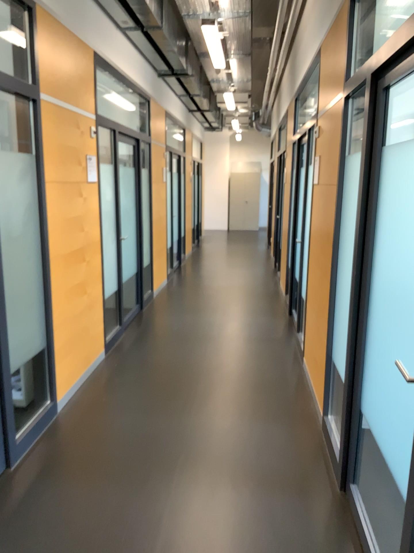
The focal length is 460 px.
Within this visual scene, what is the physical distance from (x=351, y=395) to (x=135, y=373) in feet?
6.69

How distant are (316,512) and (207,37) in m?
4.09

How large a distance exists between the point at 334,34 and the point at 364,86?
1.24 m

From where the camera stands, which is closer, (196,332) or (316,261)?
(316,261)

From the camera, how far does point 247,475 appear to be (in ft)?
8.34

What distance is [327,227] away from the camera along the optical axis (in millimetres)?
3354

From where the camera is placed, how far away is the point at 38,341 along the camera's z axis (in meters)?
2.91

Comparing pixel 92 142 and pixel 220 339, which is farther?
pixel 220 339

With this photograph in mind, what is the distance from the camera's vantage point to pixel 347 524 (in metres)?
2.18

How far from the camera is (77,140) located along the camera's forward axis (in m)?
3.44

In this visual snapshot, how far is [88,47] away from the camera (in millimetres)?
3641

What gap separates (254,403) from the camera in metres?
3.34

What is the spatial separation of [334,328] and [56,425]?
190cm

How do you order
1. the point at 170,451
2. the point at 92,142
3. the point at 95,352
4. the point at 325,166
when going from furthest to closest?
1. the point at 95,352
2. the point at 92,142
3. the point at 325,166
4. the point at 170,451

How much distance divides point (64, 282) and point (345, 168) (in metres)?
2.04

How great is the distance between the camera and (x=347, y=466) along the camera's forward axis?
2350mm

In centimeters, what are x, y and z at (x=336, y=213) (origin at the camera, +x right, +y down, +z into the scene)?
(83, -36, 295)

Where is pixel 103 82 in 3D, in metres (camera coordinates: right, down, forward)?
(-0.99, -1.81, 4.46)

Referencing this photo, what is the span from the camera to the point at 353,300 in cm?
231

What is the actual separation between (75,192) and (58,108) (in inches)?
24.1

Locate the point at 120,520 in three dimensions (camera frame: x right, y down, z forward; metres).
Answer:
(-0.40, 1.18, 2.19)

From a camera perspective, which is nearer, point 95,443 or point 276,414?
point 95,443

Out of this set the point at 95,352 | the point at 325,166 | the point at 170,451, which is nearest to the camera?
the point at 170,451
